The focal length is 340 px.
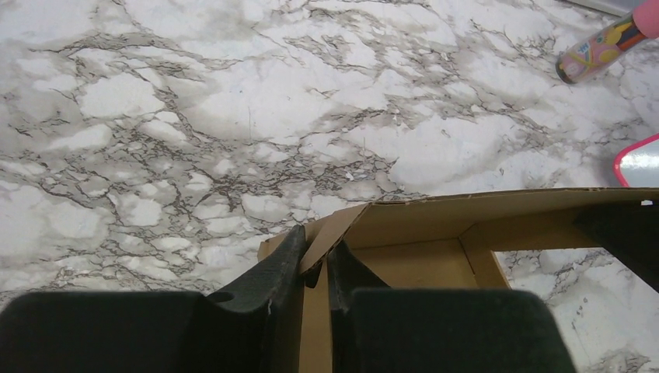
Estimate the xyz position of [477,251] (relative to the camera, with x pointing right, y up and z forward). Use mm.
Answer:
(125, -53, 290)

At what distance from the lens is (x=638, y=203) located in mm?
192

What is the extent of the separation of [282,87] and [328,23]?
0.098m

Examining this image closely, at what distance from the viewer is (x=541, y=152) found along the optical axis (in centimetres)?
40.5

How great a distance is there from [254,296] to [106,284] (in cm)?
21.7

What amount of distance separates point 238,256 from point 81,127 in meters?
0.155

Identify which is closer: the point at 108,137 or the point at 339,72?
the point at 108,137

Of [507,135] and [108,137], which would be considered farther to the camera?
[507,135]

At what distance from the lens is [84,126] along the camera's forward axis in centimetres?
25.5

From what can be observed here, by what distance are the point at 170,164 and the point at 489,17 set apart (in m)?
0.436

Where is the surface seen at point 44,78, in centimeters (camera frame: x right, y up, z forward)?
(-22.1, 8.5, 25.5)

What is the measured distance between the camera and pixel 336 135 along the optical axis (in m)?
0.322

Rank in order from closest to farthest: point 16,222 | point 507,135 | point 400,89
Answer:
point 16,222 → point 400,89 → point 507,135

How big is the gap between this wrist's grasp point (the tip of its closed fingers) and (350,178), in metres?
0.170

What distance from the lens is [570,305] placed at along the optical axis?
356 millimetres

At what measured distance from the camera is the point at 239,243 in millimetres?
268

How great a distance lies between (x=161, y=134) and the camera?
271mm

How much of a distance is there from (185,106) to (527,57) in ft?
1.420

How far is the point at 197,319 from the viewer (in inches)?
1.44

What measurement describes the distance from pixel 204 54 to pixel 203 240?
6.62 inches

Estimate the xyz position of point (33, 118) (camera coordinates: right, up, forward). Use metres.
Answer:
(-0.221, 0.053, 0.246)

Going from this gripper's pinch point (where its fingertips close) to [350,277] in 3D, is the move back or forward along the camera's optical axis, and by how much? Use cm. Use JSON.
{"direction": "back", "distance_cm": 6.1}

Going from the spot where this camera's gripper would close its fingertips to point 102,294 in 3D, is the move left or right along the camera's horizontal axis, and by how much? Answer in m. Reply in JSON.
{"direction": "left", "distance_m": 0.016}

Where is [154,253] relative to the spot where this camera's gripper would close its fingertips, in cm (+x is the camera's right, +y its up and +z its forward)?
(-12.4, -2.8, 9.8)

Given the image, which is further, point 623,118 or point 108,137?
point 623,118

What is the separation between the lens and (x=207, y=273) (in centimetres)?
25.5

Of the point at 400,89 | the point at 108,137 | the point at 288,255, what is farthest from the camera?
the point at 400,89
